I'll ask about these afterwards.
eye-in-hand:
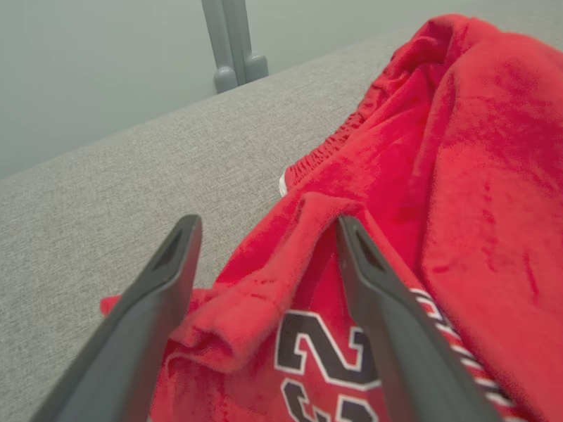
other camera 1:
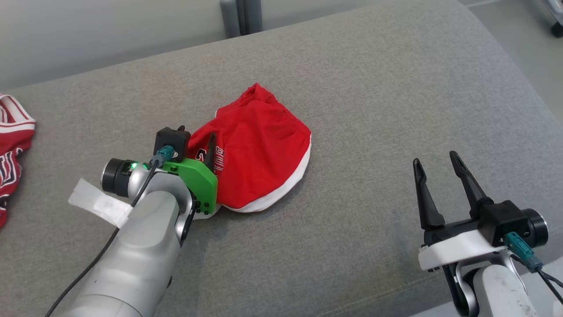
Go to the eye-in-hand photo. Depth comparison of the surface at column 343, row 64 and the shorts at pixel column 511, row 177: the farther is the surface at column 343, row 64.
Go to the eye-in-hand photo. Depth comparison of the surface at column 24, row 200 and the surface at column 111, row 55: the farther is the surface at column 111, row 55.
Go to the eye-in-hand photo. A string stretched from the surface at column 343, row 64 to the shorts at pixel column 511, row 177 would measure two hundred forty-six millimetres.
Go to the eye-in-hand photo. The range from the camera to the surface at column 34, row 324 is one hundred fifty-eight millimetres.
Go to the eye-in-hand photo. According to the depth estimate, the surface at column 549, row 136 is one hundred two millimetres from the camera.
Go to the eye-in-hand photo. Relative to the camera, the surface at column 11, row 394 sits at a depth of one hundred thirty-eight millimetres.
